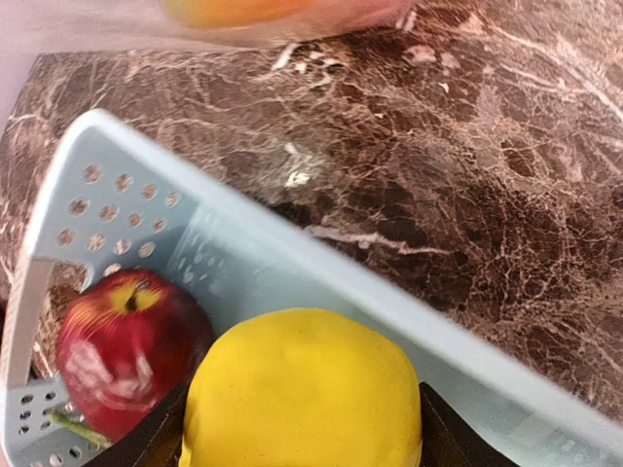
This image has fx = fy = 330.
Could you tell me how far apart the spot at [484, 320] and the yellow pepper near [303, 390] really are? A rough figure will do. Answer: 90 mm
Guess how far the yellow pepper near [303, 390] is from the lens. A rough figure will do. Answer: 74 mm
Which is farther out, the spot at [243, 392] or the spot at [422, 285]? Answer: The spot at [422, 285]
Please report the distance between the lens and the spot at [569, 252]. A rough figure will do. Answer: 112 mm
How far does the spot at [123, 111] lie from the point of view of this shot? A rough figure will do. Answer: 213 mm
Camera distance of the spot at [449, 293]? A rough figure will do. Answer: 129 mm
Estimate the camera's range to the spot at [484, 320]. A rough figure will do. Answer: 122 mm
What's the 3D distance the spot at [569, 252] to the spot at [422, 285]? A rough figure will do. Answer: 69 mm
